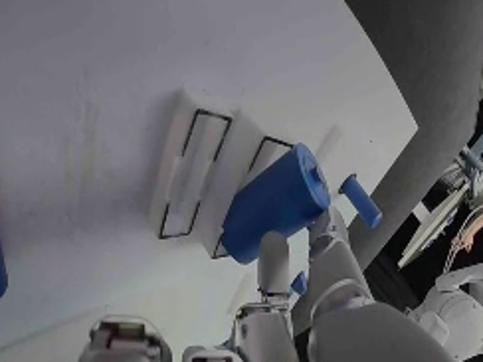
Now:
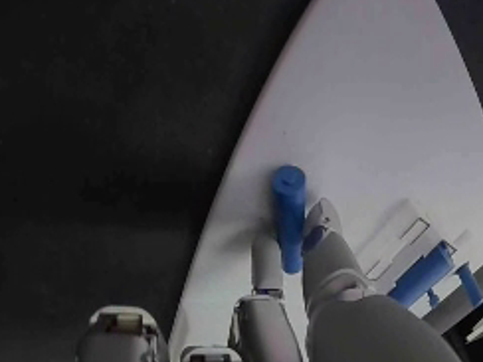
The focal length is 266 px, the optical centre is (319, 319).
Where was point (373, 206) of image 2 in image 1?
[120, 125]
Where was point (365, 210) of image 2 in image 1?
[110, 137]
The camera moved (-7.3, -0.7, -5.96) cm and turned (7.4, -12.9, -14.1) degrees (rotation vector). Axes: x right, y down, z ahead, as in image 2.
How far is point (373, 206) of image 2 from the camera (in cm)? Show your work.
Same point in image 1: (120, 125)
Lens distortion: too large to triangulate
Depth ≈ 15.3 cm
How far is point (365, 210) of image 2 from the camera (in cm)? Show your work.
Same point in image 1: (110, 137)
Lens distortion: too large to triangulate
Depth ≈ 15.4 cm
